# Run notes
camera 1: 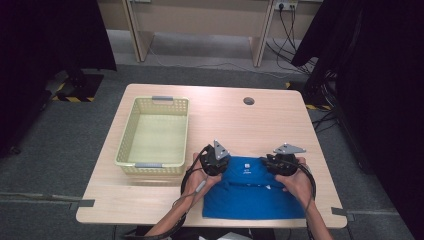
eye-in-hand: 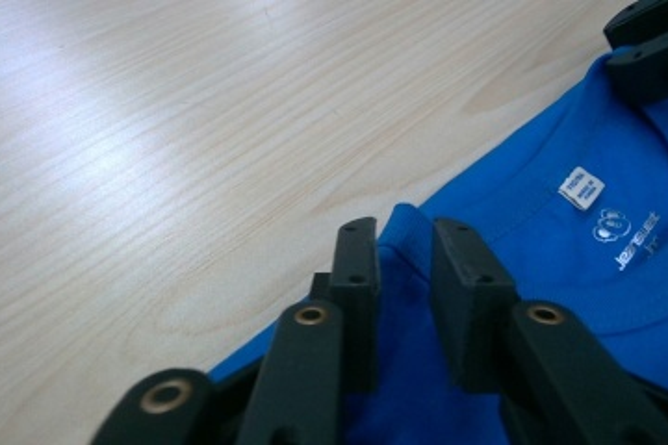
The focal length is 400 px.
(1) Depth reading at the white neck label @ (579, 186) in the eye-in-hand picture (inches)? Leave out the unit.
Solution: 5.7
